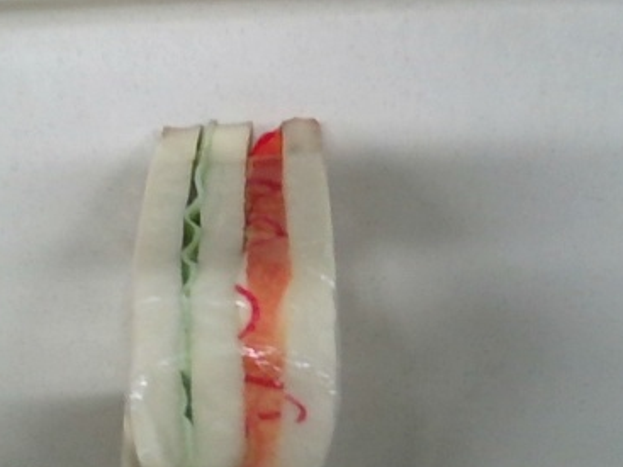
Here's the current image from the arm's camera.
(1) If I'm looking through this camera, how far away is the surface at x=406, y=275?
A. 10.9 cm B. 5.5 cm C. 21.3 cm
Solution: C
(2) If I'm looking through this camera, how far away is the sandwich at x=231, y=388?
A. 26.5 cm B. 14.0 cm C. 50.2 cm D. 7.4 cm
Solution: B
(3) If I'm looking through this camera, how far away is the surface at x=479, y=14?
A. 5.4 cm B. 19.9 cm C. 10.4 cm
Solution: B
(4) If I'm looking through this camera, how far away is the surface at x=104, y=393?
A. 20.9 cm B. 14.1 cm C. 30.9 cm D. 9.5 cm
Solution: A
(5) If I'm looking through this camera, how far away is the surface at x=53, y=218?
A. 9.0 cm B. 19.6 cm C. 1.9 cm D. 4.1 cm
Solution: B
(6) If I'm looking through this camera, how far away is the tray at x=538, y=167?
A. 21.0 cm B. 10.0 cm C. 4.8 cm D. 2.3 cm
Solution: A
